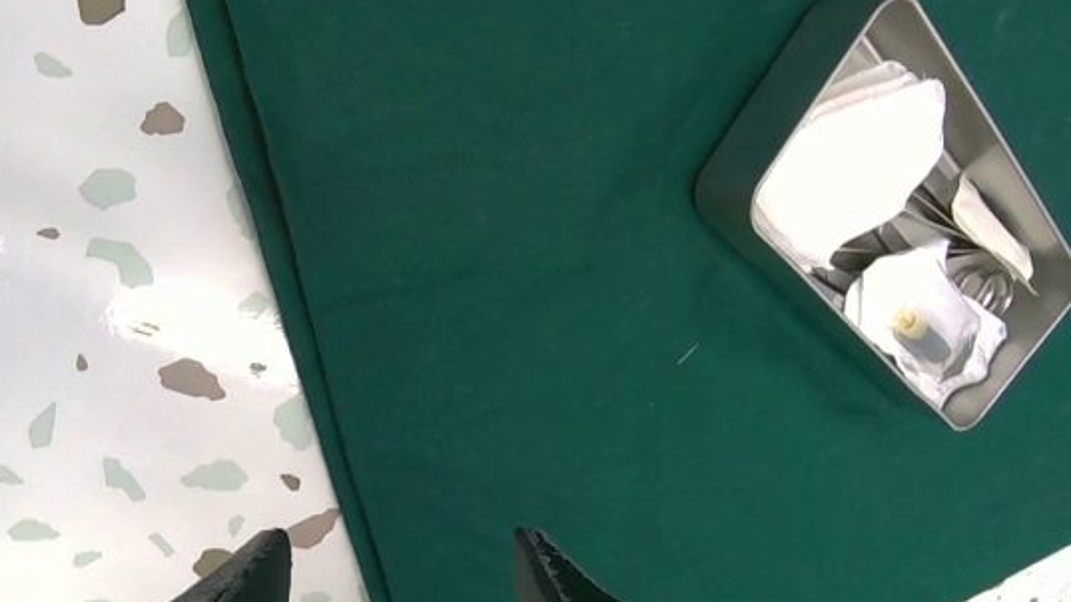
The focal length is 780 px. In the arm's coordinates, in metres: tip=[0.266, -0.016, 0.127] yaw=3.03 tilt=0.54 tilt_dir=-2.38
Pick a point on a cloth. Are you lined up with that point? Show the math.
Cloth: pixel (475, 114)
Spot straight below the gripper: (285, 341)
Gap right in the image ≈ 0.063 m
Gap up in the image ≈ 0.065 m
Image right, in the arm's axes = (cos(yaw), sin(yaw)) = (cos(3.03), sin(3.03)) = (-0.994, 0.111)
Image up, in the arm's axes = (-sin(yaw), cos(yaw)) = (-0.111, -0.994)
Move = gap right * image right + gap up * image up = 0.063 * (-0.994, 0.111) + 0.065 * (-0.111, -0.994) = (-0.070, -0.058) m
Target = tip + move = (0.266, -0.016) + (-0.070, -0.058) = (0.196, -0.074) m
Distance to move = sqrt((-0.070)^2 + (-0.058)^2) = 0.091 m
Lined up (within 0.02 m)? 0.091 >= 0.02, so no
